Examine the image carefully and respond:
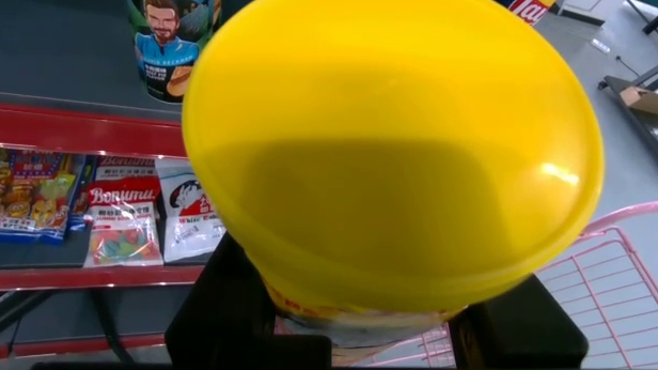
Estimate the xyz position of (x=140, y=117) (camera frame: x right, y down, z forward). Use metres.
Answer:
(-0.178, -0.064, 0.327)

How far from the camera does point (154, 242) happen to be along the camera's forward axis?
0.658m

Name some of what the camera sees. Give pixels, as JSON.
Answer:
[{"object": "pink wire cart", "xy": [614, 268]}]

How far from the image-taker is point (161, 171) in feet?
2.285

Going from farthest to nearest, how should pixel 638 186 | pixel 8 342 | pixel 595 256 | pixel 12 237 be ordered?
pixel 638 186
pixel 595 256
pixel 8 342
pixel 12 237

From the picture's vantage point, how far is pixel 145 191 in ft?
2.203

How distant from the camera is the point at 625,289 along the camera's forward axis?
5.796ft

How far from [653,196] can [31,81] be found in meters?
3.236

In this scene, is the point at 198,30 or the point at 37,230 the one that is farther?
the point at 37,230

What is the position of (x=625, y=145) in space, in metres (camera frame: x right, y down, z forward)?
(2.175, -0.287, 2.577)

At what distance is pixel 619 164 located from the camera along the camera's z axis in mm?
2461

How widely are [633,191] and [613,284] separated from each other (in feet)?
3.314

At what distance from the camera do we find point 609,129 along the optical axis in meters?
2.599

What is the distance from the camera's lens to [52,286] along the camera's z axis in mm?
616

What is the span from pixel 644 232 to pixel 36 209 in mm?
2792

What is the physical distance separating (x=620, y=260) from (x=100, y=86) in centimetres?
238.2

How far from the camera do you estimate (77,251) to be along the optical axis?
0.622 metres

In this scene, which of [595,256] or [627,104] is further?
[627,104]
